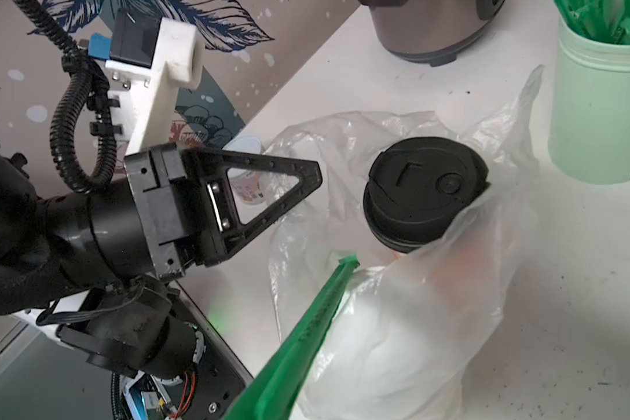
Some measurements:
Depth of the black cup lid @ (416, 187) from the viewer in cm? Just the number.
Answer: 26.1
